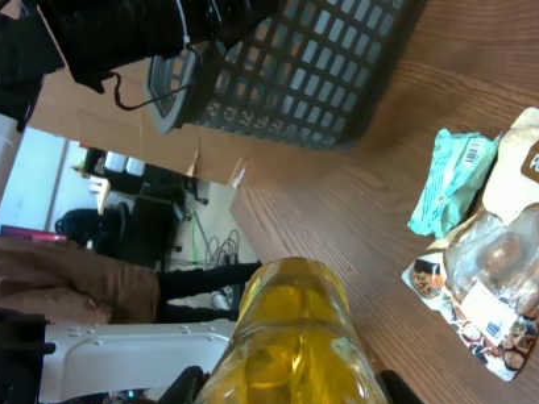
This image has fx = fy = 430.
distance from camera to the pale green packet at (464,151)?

About 442 millimeters

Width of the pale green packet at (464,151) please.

About 51 millimeters

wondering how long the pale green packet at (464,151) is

About 113 millimeters

